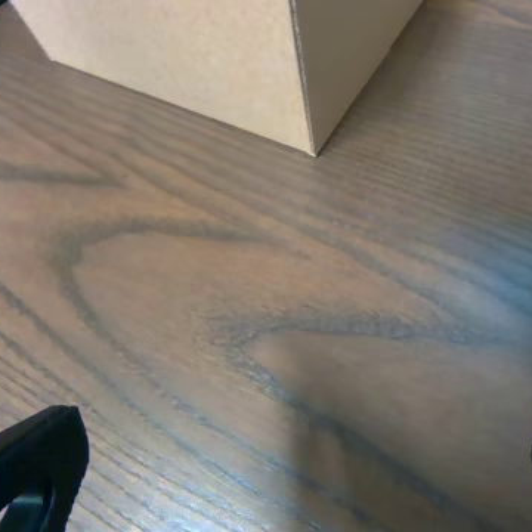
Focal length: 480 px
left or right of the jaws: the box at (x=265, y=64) It's left for the box at (x=265, y=64).
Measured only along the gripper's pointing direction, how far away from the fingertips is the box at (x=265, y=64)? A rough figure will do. 14 cm.
